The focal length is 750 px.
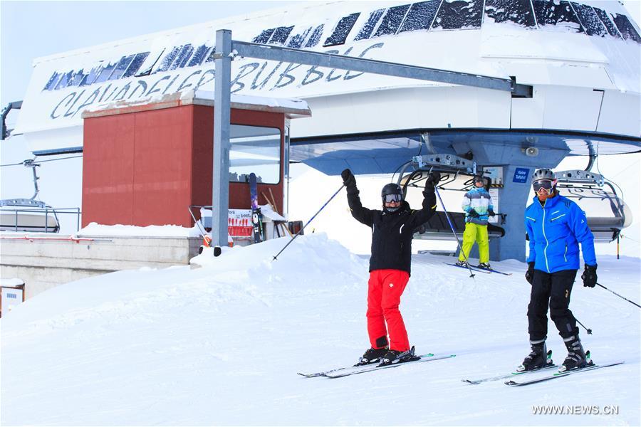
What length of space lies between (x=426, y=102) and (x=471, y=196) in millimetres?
4020

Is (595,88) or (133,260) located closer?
(133,260)

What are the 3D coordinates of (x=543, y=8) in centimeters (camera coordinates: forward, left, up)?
(1825, -547, 503)

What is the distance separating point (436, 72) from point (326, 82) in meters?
5.39

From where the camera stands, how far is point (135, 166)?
14508mm

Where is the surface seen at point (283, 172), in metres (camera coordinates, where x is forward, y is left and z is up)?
(14.73, 0.74, 0.81)

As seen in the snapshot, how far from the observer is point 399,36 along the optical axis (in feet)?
62.0

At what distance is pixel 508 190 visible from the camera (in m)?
18.7

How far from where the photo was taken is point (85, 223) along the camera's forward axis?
50.5ft

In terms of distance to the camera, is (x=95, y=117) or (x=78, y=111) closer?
(x=95, y=117)

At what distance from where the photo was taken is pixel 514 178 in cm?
1883

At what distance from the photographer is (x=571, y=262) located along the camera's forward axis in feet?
18.7

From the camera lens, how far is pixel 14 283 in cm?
1662

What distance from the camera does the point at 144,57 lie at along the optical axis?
25625 mm

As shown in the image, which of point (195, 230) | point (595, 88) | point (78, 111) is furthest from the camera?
point (78, 111)

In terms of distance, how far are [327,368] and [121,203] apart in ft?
31.4

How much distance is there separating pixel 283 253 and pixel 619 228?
35.0 ft

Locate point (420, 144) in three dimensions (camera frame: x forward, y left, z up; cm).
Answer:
(1947, -261, 181)

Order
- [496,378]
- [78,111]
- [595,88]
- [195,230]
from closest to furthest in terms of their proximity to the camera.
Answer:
[496,378] → [195,230] → [595,88] → [78,111]

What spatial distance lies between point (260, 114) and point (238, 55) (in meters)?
2.09

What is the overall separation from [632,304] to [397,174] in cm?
1425

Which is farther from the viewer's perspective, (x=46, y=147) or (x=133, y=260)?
(x=46, y=147)

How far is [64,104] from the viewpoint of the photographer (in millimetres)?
27312
